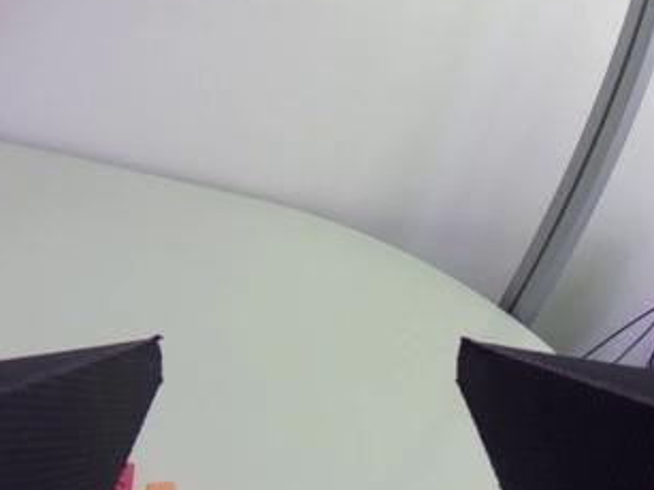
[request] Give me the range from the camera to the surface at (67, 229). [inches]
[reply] 21.3 inches
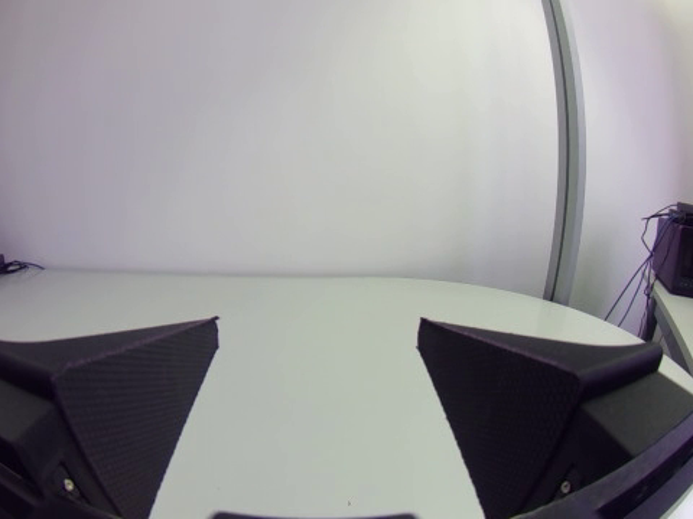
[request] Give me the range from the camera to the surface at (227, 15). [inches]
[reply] 23.8 inches
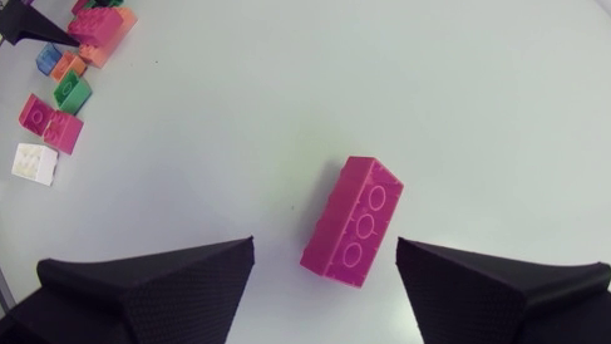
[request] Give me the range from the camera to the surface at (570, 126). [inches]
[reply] 6.8 inches
